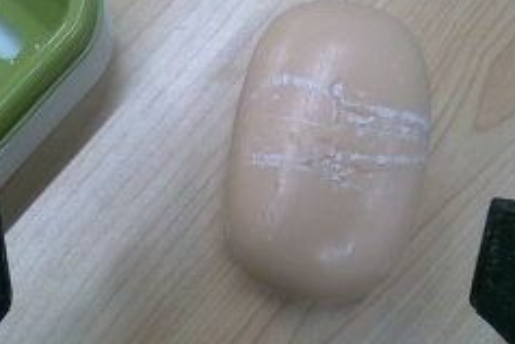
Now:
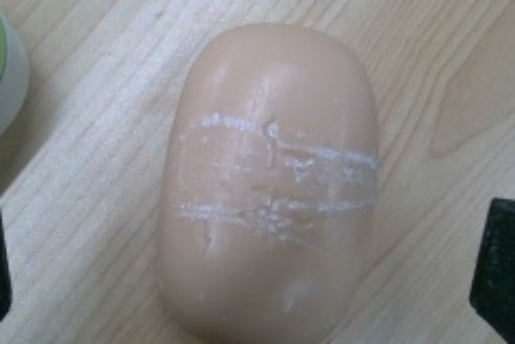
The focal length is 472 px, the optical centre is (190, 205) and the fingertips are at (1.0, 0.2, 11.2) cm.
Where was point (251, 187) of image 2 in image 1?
[317, 139]
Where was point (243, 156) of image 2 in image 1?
[310, 112]
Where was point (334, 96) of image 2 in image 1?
[393, 62]
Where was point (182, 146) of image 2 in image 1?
[254, 103]
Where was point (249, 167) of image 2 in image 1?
[316, 122]
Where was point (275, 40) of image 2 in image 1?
[338, 13]
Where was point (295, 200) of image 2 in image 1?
[356, 152]
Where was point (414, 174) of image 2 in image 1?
[459, 145]
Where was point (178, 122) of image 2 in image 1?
[250, 83]
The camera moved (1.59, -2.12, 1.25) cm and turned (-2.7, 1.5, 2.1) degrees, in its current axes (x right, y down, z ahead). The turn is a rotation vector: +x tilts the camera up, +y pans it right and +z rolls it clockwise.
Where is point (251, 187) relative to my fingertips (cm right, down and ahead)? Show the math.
Match in image 1: (317, 139)
Lens distortion: small
With the camera's turn undone = (317, 139) rotated by (2.7, -1.5, -2.1) degrees = (302, 112)
Parallax in y = 112 - 187 = -75 px
Pixels from centre = 112 - 205 = -93 px
Depth = (focal length · move down - pixels from centre · move ahead) / parallax = (472 · (-2.12) - (-93) · 1.25) / (-75) = (-1000.64 - (-116.25)) / (-75) = -884.39 / (-75) = 11.8 cm
Right of the camera = (x - centre x) · depth / focal length = (251 - 190) · 11.8 / 472 = 1.5 cm
Down from the camera = (y - centre y) · depth / focal length = (187 - 205) · 11.8 / 472 = -0.5 cm
From the fingertips = (right, down, depth) - fingertips = (1.5, -0.5, 11.8) - (1.0, 0.2, 11.2) = (0.5, -0.7, 0.6) cm
Would the fingertips close on that exact spot? maybe
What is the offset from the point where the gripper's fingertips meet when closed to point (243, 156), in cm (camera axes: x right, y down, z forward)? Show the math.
Match in image 1: (310, 112)
Lens distortion: small
With the camera's turn undone = (310, 112) rotated by (2.7, -1.5, -2.1) degrees = (294, 85)
Parallax in y = 85 - 156 = -71 px
Pixels from centre = 85 - 205 = -120 px
Depth = (focal length · move down - pixels from centre · move ahead) / parallax = (472 · (-2.12) - (-120) · 1.25) / (-71) = (-1000.64 - (-150)) / (-71) = -850.64 / (-71) = 12.0 cm
Right of the camera = (x - centre x) · depth / focal length = (243 - 190) · 12.0 / 472 = 1.3 cm
Down from the camera = (y - centre y) · depth / focal length = (156 - 205) · 12.0 / 472 = -1.2 cm
From the fingertips = (right, down, depth) - fingertips = (1.3, -1.2, 12.0) - (1.0, 0.2, 11.2) = (0.3, -1.4, 0.8) cm
Would the fingertips close on that exact spot? maybe
